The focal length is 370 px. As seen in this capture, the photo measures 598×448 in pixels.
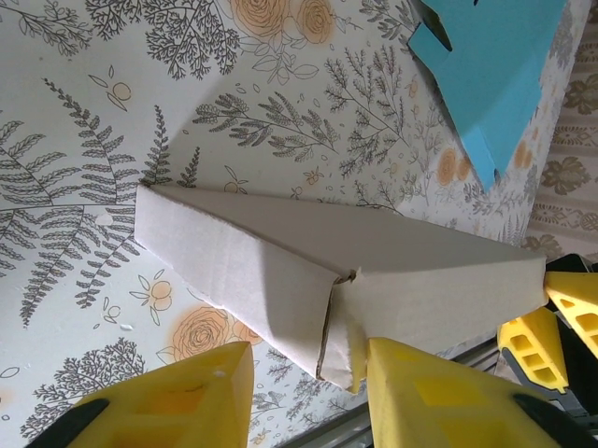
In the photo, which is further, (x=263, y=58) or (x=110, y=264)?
(x=263, y=58)

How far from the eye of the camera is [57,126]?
0.480ft

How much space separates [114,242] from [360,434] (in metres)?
0.344

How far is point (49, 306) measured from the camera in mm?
160

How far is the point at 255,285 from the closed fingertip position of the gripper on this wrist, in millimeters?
26

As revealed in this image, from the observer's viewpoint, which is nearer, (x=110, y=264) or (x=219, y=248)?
(x=219, y=248)

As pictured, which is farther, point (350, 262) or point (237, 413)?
point (350, 262)

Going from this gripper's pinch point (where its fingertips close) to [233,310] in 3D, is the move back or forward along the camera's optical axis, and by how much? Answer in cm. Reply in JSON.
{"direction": "forward", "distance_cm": 2.2}

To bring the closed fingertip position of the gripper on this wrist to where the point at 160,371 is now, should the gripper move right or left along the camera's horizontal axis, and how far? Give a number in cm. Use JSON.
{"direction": "left", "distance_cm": 3.1}

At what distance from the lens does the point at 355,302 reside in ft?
0.288

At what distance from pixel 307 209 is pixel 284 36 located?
0.333ft

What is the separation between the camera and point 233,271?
11.5cm

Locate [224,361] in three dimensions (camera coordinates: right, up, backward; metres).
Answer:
(-0.017, -0.030, -0.078)

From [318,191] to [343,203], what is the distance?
0.104ft

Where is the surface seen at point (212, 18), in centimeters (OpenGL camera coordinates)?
(-4.4, 10.2, -17.8)

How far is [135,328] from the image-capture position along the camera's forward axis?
0.189 metres

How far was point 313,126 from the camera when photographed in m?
0.240

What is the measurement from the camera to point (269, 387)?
272 millimetres

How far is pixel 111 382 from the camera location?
188mm

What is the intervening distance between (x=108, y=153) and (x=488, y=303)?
0.178 metres

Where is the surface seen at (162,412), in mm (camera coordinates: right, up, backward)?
(-28, -38, -73)

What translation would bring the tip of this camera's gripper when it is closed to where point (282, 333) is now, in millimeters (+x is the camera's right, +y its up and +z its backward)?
(-7, 5, -3)

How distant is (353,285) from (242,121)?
144 millimetres

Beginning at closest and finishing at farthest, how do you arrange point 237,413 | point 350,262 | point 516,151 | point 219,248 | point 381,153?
point 237,413
point 350,262
point 219,248
point 381,153
point 516,151

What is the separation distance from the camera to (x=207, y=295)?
127mm

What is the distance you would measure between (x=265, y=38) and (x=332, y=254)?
0.497ft

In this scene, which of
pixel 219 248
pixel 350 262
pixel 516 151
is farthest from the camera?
pixel 516 151
